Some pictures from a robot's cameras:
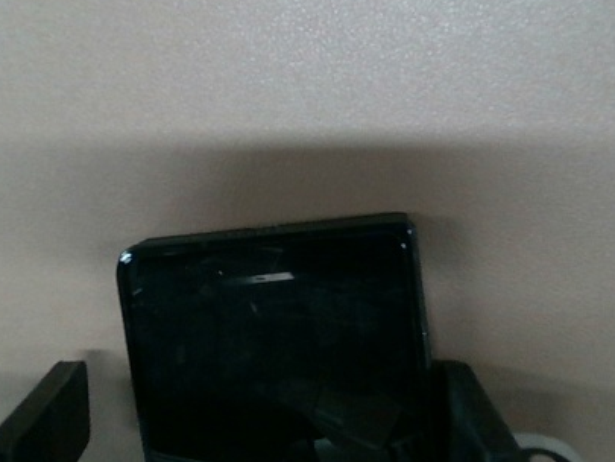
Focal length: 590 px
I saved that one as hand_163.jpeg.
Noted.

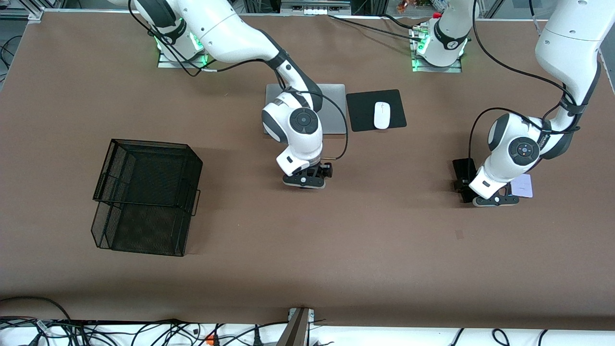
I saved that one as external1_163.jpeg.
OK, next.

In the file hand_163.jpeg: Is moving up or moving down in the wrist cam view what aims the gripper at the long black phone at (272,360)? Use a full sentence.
In my own camera frame, to point at the long black phone at (272,360) I have to go up.
